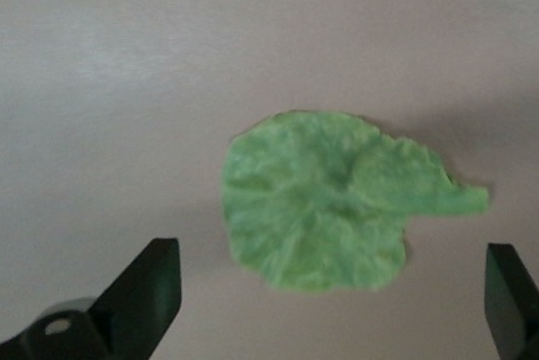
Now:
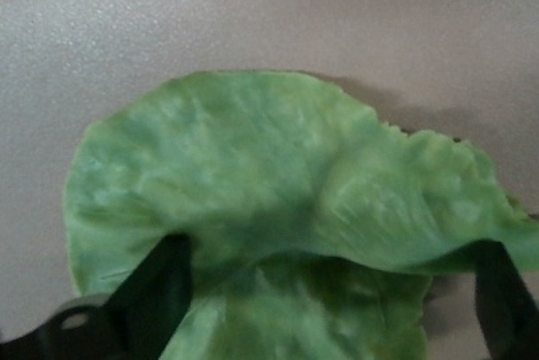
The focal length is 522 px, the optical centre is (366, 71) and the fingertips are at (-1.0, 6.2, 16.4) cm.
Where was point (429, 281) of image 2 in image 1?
[407, 216]
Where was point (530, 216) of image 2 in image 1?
[459, 185]
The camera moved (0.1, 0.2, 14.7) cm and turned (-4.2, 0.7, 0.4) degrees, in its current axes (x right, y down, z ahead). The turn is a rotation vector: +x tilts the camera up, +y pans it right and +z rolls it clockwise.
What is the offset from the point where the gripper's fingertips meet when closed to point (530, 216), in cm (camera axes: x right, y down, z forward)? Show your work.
Match in image 1: (459, 185)
Lens distortion: small
With the camera's turn undone = (459, 185) rotated by (4.2, -0.7, -0.4) degrees = (452, 145)
Disparity in x = 452 - 530 = -78 px
Pixels from centre = 452 - 366 = 86 px
Depth = (focal length * move right - pixels from centre * move ahead) / disparity = (522 * 0.1 - 86 * 14.7) / (-78) = (52.2 - 1264.2) / (-78) = -1212 / (-78) = 15.5 cm
Right of the camera = (x - centre x) * depth / focal length = (530 - 366) * 15.5 / 522 = 4.9 cm
Down from the camera = (y - centre y) * depth / focal length = (216 - 71) * 15.5 / 522 = 4.3 cm
From the fingertips = (right, down, depth) - fingertips = (4.9, 4.3, 15.5) - (-1.0, 6.2, 16.4) = (5.9, -1.9, -0.9) cm
If I closed now, would that point be between the fingertips? no
